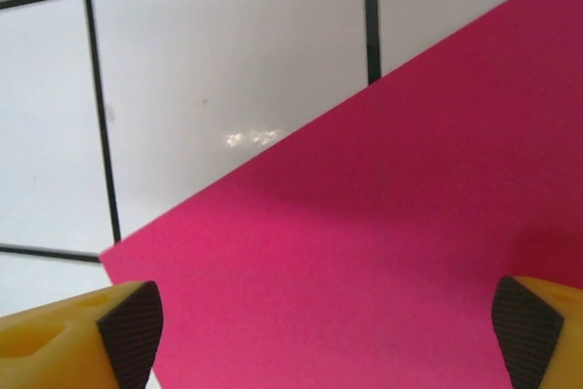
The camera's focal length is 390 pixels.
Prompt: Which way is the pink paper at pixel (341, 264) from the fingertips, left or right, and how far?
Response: Right: 0.5 centimeters

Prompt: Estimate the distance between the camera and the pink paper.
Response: About 11.7 centimeters

